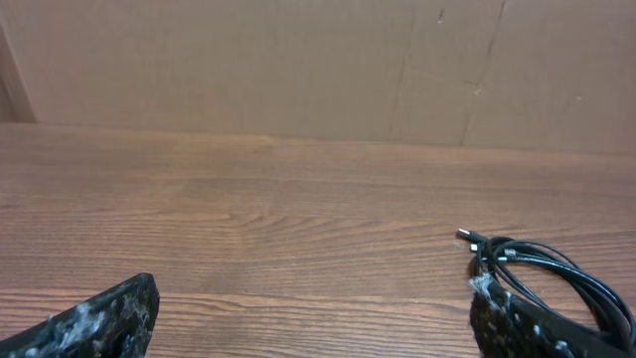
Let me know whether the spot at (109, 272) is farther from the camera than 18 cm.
Yes

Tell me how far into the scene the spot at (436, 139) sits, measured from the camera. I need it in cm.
62.5

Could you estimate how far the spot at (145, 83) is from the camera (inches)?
21.7

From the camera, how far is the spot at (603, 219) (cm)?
43.8

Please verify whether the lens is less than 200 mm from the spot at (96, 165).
No

